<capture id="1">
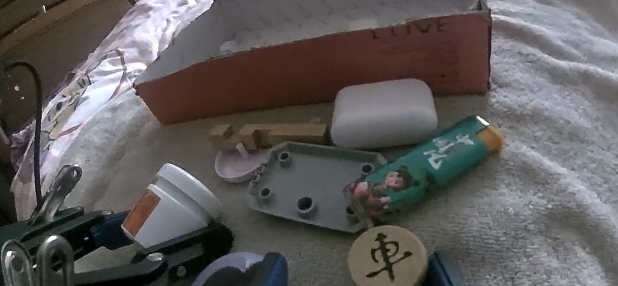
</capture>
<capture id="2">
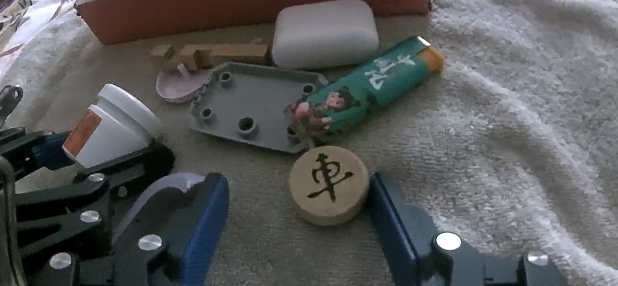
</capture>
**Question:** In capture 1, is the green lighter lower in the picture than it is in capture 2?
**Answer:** yes

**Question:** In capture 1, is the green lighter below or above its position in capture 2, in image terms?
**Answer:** below

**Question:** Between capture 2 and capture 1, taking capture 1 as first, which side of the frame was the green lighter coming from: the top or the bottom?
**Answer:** the bottom

